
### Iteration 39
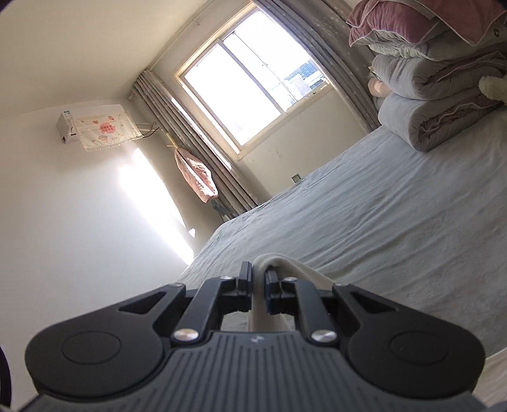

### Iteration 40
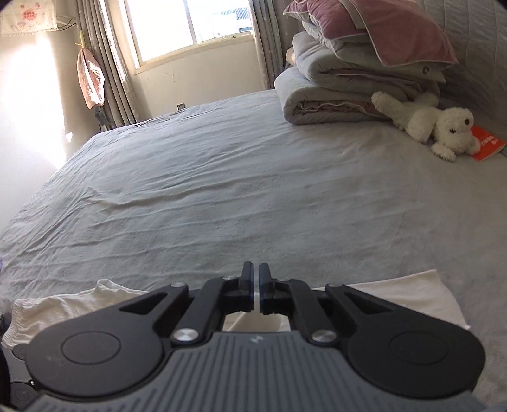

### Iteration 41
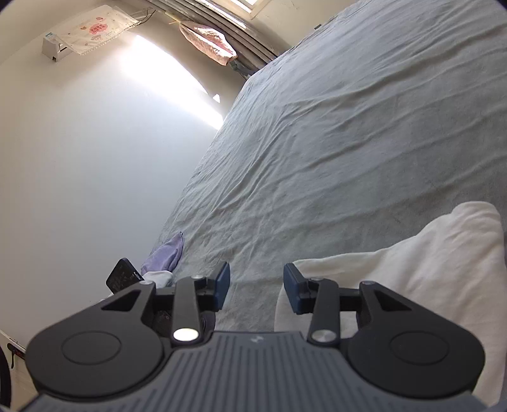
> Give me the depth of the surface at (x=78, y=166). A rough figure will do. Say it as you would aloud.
One hundred twenty-two centimetres
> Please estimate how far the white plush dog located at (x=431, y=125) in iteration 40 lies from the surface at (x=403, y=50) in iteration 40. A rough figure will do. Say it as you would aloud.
Twenty-one centimetres
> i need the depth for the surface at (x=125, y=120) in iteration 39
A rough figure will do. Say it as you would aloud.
Two hundred twenty centimetres
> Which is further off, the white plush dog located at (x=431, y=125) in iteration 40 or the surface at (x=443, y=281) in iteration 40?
The white plush dog located at (x=431, y=125) in iteration 40
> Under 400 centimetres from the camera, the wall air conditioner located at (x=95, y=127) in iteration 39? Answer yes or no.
Yes
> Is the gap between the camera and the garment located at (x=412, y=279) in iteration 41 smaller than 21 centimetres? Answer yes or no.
Yes
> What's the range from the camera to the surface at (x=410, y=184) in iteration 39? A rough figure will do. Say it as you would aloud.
Forty-nine centimetres
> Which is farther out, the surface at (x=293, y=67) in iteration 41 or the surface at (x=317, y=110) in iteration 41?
The surface at (x=293, y=67) in iteration 41
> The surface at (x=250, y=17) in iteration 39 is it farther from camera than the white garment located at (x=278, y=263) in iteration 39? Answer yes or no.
Yes
